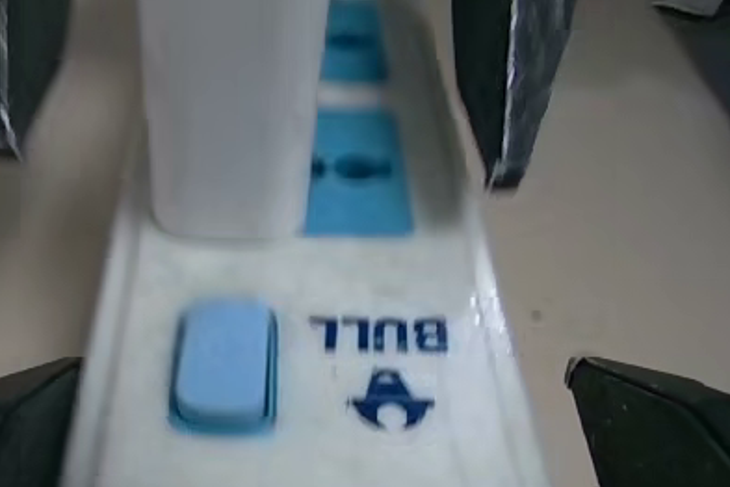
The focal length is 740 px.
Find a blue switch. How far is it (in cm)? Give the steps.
Position in the image: (223, 361)
Opposite edges: (174, 364), (276, 367)
Apparent size = √((276 − 174)² + (367 − 364)²) = 102 px
True size ≈ 1.2 cm
Depth = focal length × true size ÷ apparent size = 740 × 1.2 ÷ 102 = 8.7 cm
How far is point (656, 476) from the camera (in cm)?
8.2
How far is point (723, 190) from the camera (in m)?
0.167
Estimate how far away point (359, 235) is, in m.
0.108
